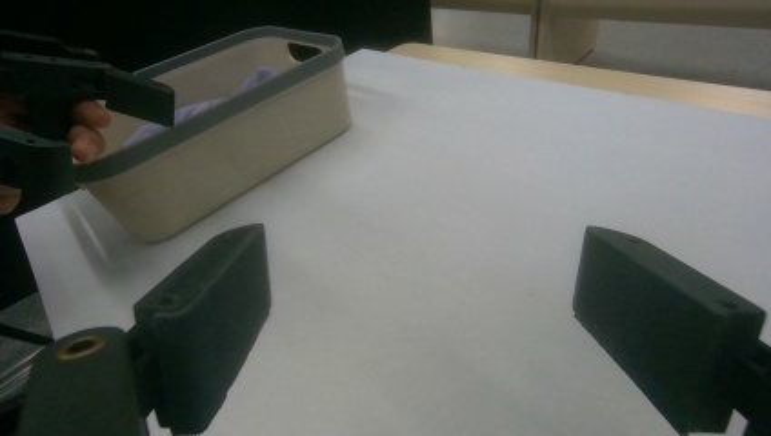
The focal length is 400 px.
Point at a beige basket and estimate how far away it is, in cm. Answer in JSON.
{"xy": [162, 182], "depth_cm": 31.2}
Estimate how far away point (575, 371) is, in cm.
20.1
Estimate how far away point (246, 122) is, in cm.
34.2
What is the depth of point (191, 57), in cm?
46.0
